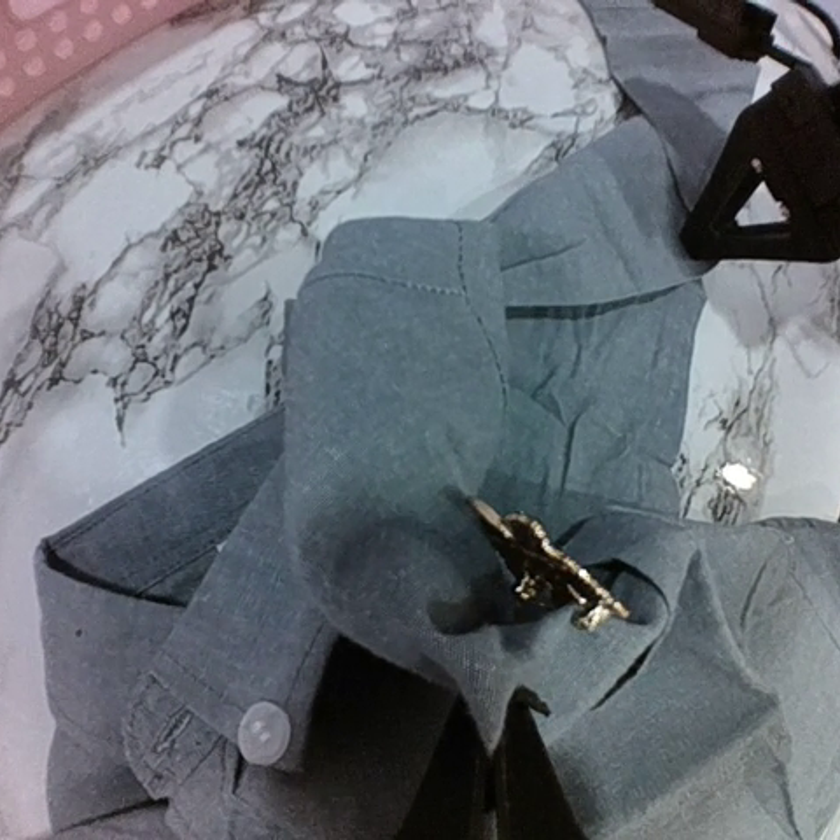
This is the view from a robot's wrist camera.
To centre the gold brooch in a zoomed-in view, which direction should the image itself be dragged, left or right?
=> Left
Suppose a sheet of paper hides the photo's right half. Would most of the gold brooch be hidden?
=> Yes
